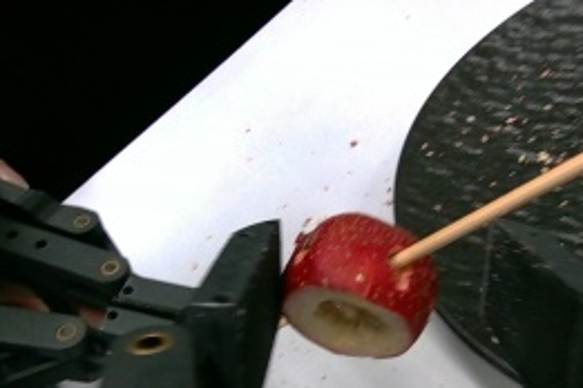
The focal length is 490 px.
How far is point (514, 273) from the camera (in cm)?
9.1
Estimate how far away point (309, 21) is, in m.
0.43
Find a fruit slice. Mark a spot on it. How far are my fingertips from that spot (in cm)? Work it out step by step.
Where the fingertips would meet: pixel (386, 262), depth ≈ 11.2 cm
Fruit slice: pixel (356, 302), depth ≈ 9.7 cm
Ahead = object depth − fingertip depth = 9.7 − 11.2 = -1.5 cm
Right of the fingertips ≈ -0.7 cm
Down from the fingertips ≈ 0.7 cm
Straight-line distance = √(ahead² + right² + down²) = √((-1.5)² + (-0.7)² + 0.7²) = 1.8 cm
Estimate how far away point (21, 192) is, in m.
0.15
